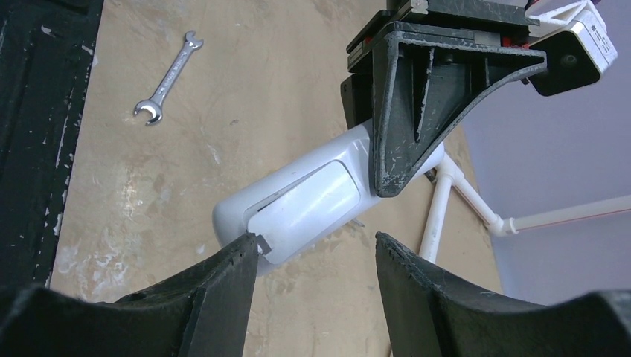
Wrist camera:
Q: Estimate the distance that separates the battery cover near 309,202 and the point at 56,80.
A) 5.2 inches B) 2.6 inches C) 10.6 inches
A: C
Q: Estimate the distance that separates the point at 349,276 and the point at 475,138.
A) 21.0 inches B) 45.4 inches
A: A
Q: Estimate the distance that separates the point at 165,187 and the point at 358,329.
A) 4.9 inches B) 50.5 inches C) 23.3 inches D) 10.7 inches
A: D
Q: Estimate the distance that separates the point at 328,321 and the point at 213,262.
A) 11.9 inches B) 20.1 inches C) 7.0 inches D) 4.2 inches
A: A
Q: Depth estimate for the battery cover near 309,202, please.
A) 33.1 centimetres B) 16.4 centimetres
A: B
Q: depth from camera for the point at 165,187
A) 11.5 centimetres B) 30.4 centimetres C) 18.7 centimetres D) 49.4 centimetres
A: B
